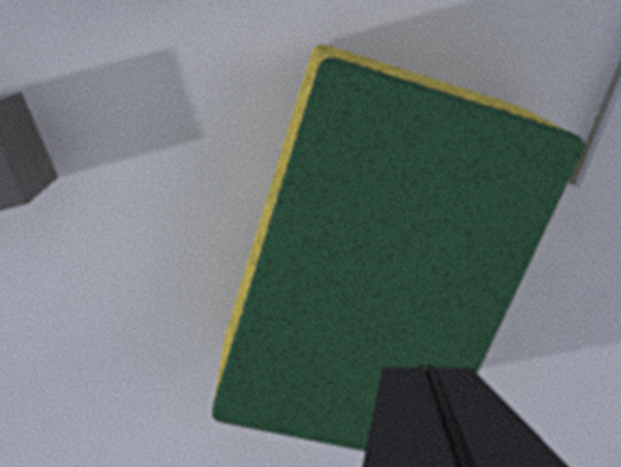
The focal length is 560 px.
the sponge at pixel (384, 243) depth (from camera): 13.9 centimetres
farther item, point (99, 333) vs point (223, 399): point (99, 333)
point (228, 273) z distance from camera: 18.2 centimetres
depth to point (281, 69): 15.5 centimetres
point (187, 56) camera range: 15.3 centimetres
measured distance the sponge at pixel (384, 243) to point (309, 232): 1.9 centimetres
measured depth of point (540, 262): 18.6 centimetres
